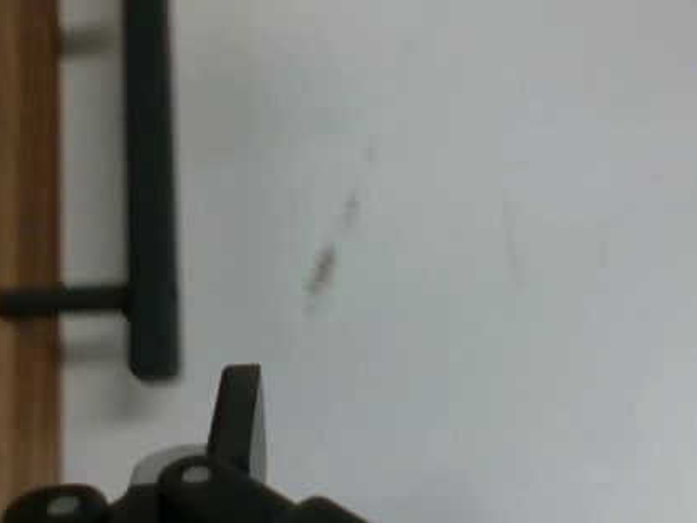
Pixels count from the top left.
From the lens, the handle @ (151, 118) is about 31.7cm away.
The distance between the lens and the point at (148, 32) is 32.7cm.
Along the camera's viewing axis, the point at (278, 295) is 37.0cm out.
